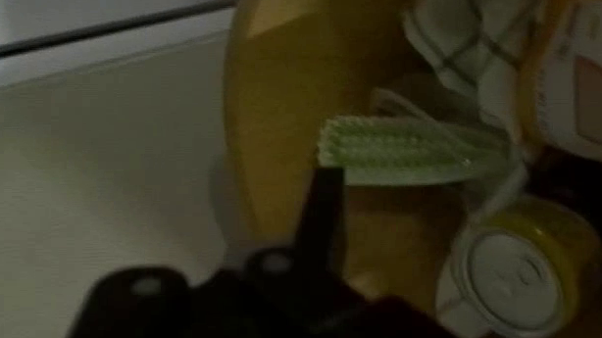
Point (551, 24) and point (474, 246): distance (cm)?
Roughly 10.8 centimeters.
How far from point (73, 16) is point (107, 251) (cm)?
Roughly 34.3 centimeters.
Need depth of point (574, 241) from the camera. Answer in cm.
Roughly 30.3 centimeters.
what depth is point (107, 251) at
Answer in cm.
Roughly 53.8 centimeters.
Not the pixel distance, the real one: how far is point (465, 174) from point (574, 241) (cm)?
Roughly 9.3 centimeters.
